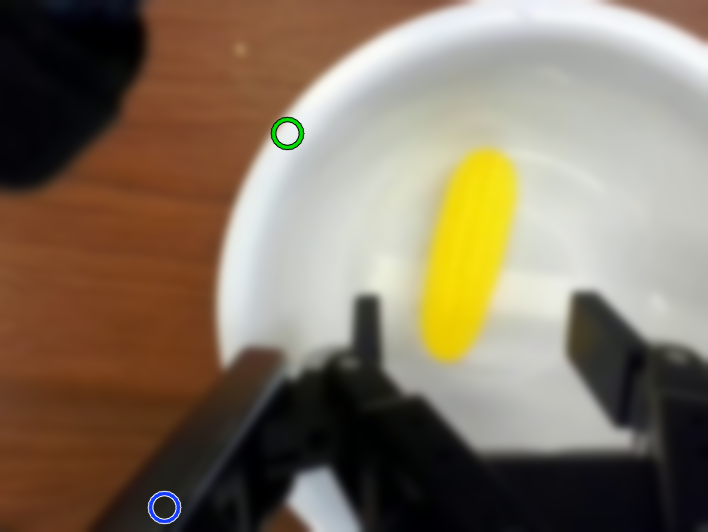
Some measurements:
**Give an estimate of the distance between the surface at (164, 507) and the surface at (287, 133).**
The 3D distance between the surface at (164, 507) and the surface at (287, 133) comes to 13.7 centimeters.

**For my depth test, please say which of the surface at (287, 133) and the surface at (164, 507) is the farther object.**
Between the surface at (287, 133) and the surface at (164, 507), the more distant from the lens is the surface at (287, 133).

